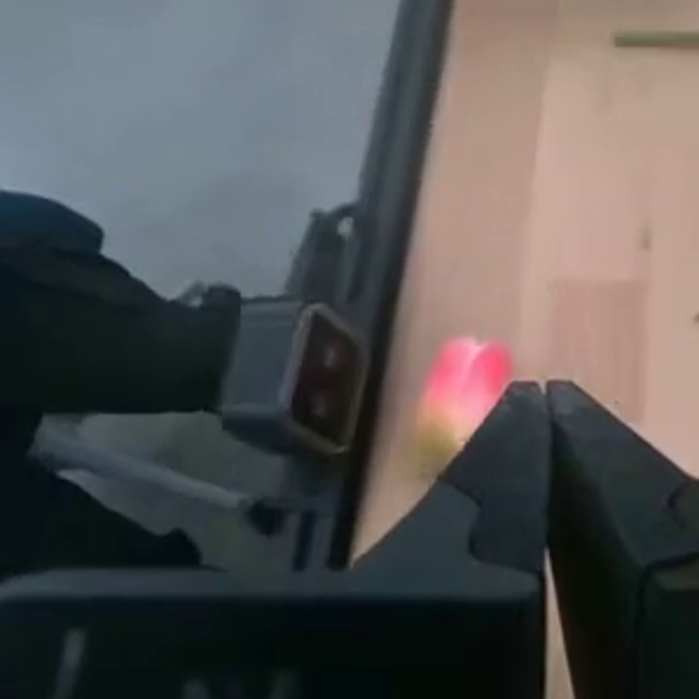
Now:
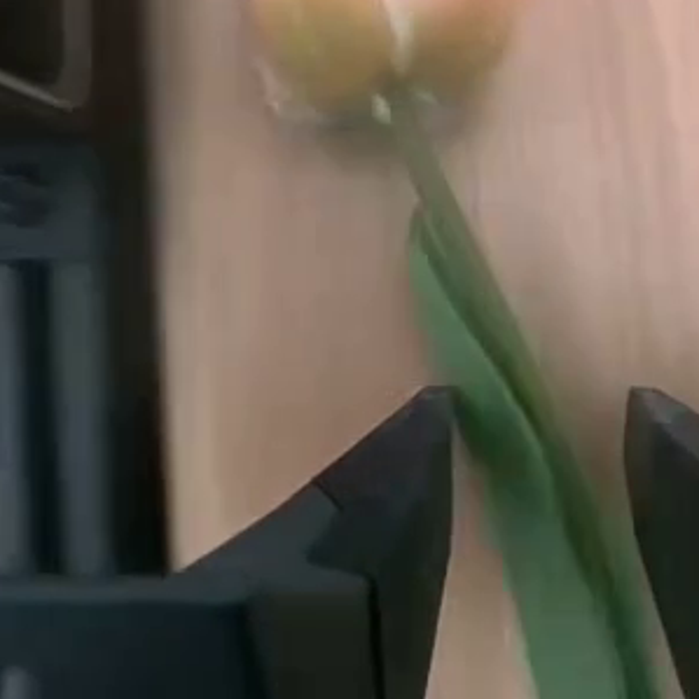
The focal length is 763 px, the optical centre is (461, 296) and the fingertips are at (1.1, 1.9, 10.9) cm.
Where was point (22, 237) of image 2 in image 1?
[309, 500]
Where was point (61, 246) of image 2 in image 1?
[323, 507]
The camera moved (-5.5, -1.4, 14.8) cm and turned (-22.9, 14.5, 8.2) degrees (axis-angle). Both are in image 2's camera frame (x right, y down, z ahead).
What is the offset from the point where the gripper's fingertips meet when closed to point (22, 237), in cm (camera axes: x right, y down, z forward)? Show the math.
Same point in image 1: (309, 500)
Lens distortion: small
With the camera's turn undone = (309, 500) rotated by (22.9, -14.5, -8.2) degrees = (111, 228)
Parallax in x = 111 - 22 = 89 px
Pixels from centre = 111 - 461 = -350 px
Depth = (focal length × move right - pixels from centre × move ahead) / parallax = (763 × (-5.5) - (-350) × 14.8) / 89 = (-4196.5 - (-5180)) / 89 = 983.5 / 89 = 11.1 cm
Right of the camera = (x - centre x) × depth / focal length = (22 - 461) × 11.1 / 763 = -6.4 cm
Down from the camera = (y - centre y) × depth / focal length = (237 - 296) × 11.1 / 763 = -0.9 cm
From the fingertips = (right, down, depth) - fingertips = (-6.4, -0.9, 11.1) - (1.1, 1.9, 10.9) = (-7.5, -2.8, 0.2) cm
Would closing now pinch that exact spot? no
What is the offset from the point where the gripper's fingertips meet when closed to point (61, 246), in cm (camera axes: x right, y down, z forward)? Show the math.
Same point in image 1: (323, 507)
Lens distortion: small
With the camera's turn undone = (323, 507) rotated by (22.9, -14.5, -8.2) degrees = (128, 233)
Parallax in x = 128 - 61 = 67 px
Pixels from centre = 128 - 461 = -333 px
Depth = (focal length × move right - pixels from centre × move ahead) / parallax = (763 × (-5.5) - (-333) × 14.8) / 67 = (-4196.5 - (-4928.4)) / 67 = 731.9 / 67 = 10.9 cm
Right of the camera = (x - centre x) × depth / focal length = (61 - 461) × 10.9 / 763 = -5.7 cm
Down from the camera = (y - centre y) × depth / focal length = (246 - 296) × 10.9 / 763 = -0.7 cm
From the fingertips = (right, down, depth) - fingertips = (-5.7, -0.7, 10.9) - (1.1, 1.9, 10.9) = (-6.8, -2.6, 0.0) cm
Would closing now pinch that exact spot? no
